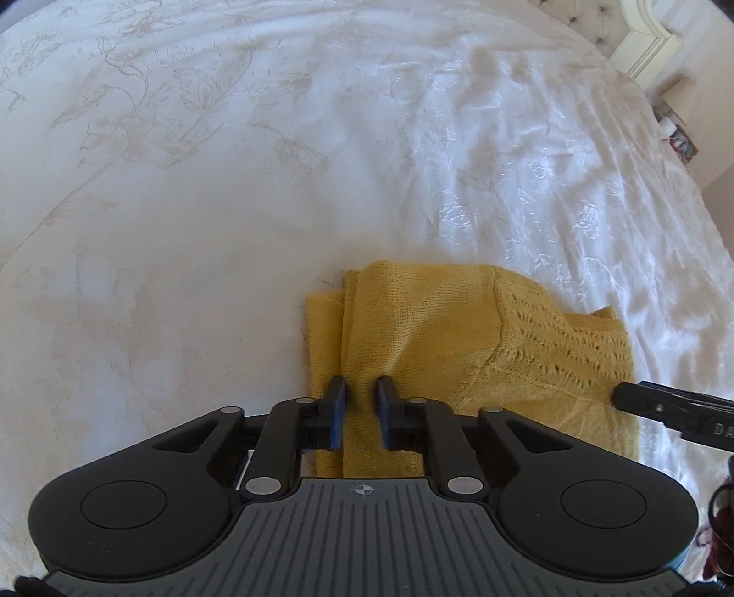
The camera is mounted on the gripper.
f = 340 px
Q: what's the real distance the spot at pixel (x=115, y=98) to the small yellow knitted sweater @ (x=435, y=330)
Reply in plain English.
A: I get 11.0 inches.
Q: Depth estimate for the small yellow knitted sweater @ (x=435, y=330), please. Reply in plain English.
A: Somewhere near 6.2 inches.
Q: The spot at pixel (x=317, y=160) — depth? Reply in plain English.
A: The spot at pixel (x=317, y=160) sits about 7.9 inches away.
Q: If you measured from the camera, would the spot at pixel (x=275, y=56) or the spot at pixel (x=453, y=82) be closer? Reply in plain English.
A: It's the spot at pixel (x=275, y=56).
Q: Which is closer: the spot at pixel (x=291, y=222), the spot at pixel (x=222, y=366)? Reply in plain English.
A: It's the spot at pixel (x=222, y=366).
Q: Under 3 inches from the camera, the spot at pixel (x=115, y=98)? Write 1 for yes and 0 for no.
A: 0
